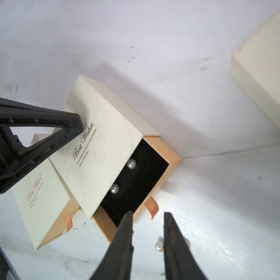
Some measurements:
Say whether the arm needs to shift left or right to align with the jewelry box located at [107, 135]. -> Left.
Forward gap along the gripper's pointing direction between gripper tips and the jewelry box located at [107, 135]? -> 5.7 centimetres.
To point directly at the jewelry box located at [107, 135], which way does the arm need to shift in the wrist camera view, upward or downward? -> Up.
